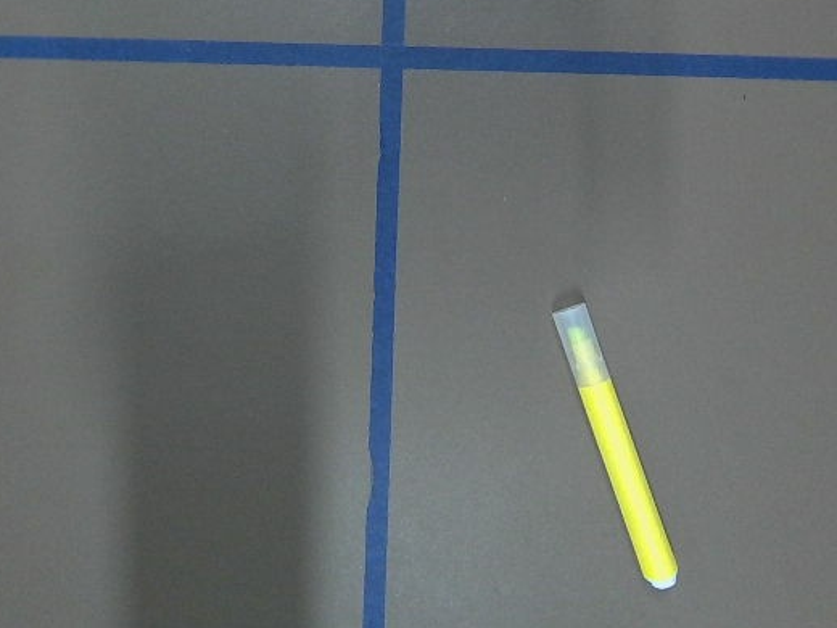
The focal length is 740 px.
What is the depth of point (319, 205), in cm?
34.0
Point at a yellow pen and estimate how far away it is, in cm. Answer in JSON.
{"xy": [649, 540], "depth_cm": 33.9}
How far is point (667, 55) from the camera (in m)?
0.335
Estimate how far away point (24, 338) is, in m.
0.344
